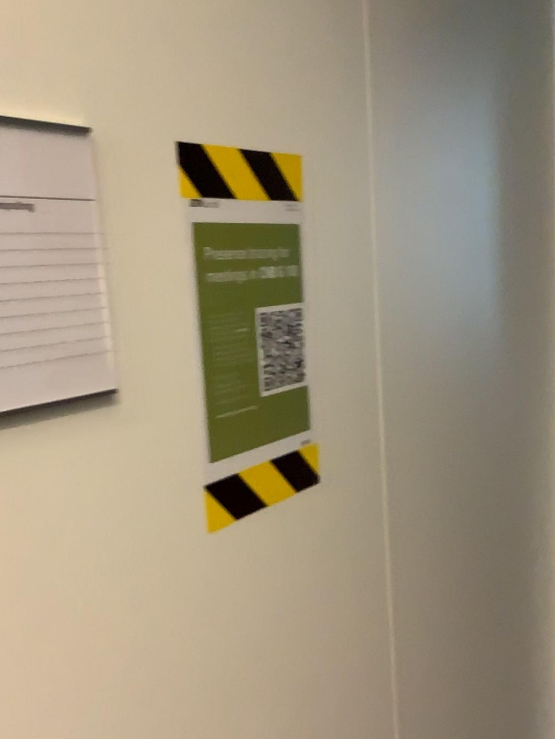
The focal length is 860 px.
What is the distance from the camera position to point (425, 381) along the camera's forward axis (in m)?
1.26

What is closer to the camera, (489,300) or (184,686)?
(184,686)

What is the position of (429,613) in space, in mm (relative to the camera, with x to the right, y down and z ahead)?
(226, 364, 1281)

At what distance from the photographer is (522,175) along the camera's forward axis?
158 centimetres

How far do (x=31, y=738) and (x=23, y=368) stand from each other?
0.29 metres

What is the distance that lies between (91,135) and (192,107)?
140 millimetres

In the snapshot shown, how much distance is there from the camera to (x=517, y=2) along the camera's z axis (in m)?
1.56

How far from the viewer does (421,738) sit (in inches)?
49.6

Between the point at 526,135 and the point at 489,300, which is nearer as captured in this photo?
the point at 489,300

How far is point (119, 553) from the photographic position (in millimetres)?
742

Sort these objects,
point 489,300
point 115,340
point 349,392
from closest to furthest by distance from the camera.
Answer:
1. point 115,340
2. point 349,392
3. point 489,300

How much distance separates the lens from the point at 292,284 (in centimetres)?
96

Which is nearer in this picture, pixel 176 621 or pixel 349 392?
pixel 176 621

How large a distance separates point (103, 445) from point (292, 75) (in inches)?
18.7

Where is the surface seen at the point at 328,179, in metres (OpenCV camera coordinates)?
(0.06, -0.22, 1.02)

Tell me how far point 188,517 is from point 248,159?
366mm

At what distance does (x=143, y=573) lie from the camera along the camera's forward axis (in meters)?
0.77

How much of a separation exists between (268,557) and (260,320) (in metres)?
0.26

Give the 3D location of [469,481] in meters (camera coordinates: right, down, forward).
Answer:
(0.31, 0.18, 1.41)

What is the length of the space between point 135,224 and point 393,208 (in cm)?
49

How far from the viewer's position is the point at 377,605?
1.14 m

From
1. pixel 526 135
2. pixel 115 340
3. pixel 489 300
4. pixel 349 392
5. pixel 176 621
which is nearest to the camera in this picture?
pixel 115 340

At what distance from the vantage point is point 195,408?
32.4 inches
